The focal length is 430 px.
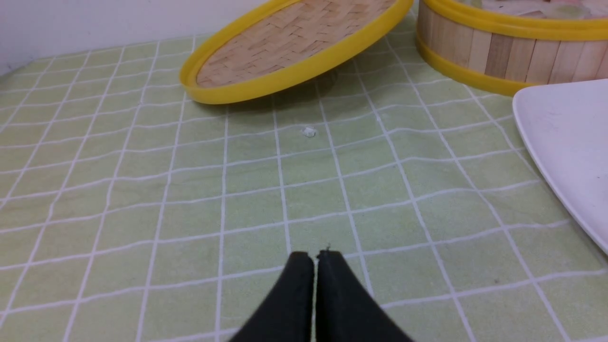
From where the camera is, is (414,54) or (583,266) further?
(414,54)

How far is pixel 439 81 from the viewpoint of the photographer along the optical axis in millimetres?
430

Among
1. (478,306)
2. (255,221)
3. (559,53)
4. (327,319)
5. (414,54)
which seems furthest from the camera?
(414,54)

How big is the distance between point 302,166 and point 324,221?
0.064 meters

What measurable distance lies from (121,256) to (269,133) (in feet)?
0.540

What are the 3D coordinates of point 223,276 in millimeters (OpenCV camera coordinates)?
(-55, 67, 284)

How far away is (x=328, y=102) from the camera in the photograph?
42.5cm

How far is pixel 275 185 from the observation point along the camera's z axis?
1.129 feet

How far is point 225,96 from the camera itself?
1.269 feet

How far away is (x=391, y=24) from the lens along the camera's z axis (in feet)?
1.211

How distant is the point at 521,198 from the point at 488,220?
1.34 inches

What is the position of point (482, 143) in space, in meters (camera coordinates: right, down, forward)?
(0.146, -0.027, 0.355)

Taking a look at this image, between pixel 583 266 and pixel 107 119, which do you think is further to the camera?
pixel 107 119

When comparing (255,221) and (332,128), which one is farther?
(332,128)

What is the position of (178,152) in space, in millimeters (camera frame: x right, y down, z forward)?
(-116, -22, 390)

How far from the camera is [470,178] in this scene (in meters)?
0.326

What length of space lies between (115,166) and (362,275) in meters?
0.243

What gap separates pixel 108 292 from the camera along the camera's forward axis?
0.932ft

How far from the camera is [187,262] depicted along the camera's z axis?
0.971ft

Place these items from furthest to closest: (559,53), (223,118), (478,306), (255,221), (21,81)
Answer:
1. (21,81)
2. (223,118)
3. (559,53)
4. (255,221)
5. (478,306)

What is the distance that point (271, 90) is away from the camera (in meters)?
0.367

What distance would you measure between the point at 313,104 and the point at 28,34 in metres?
0.400

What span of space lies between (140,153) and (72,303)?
154 mm
